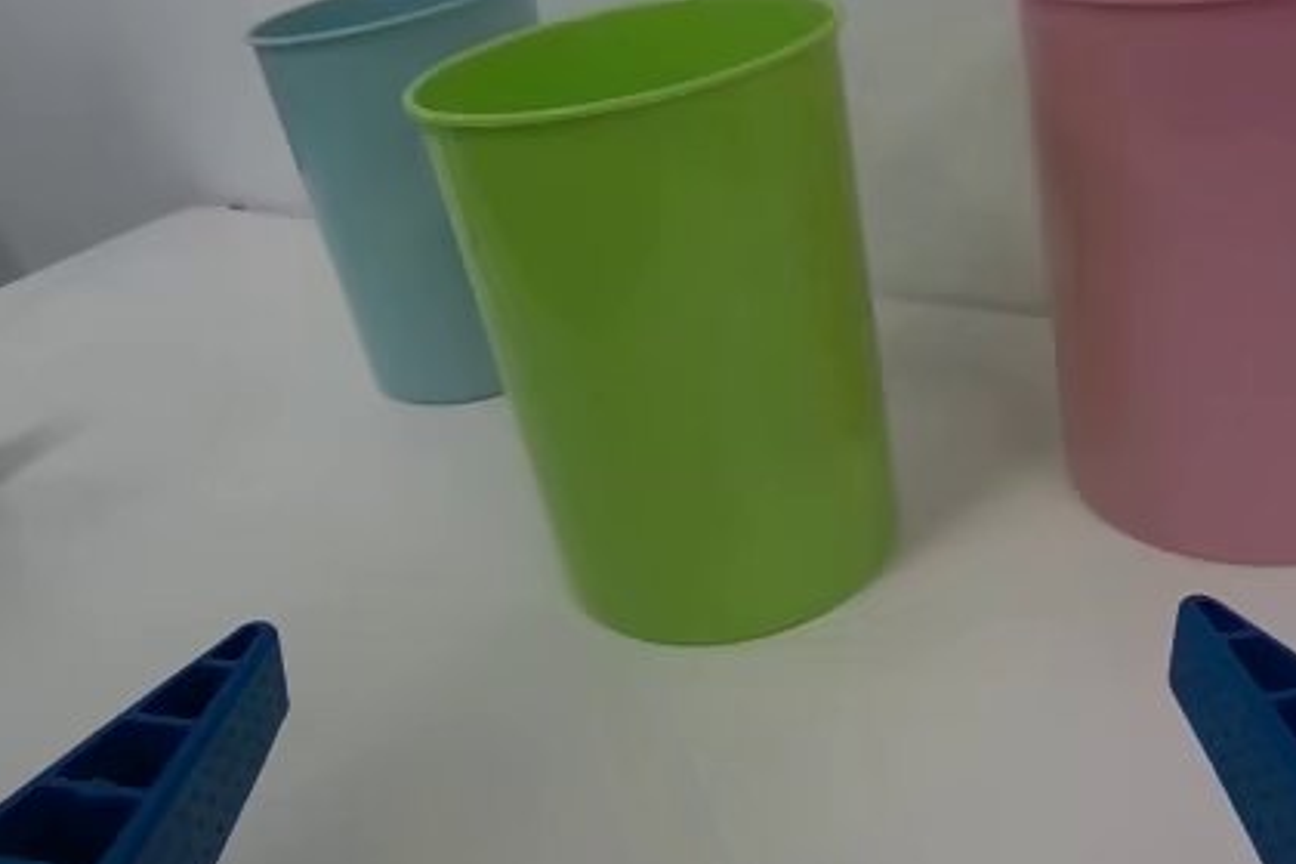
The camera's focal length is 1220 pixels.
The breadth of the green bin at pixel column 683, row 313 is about 140mm.
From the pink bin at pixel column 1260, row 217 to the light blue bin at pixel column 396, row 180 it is 420mm.
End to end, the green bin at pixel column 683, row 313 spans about 265mm.
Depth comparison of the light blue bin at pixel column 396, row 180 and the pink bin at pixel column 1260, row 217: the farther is the light blue bin.
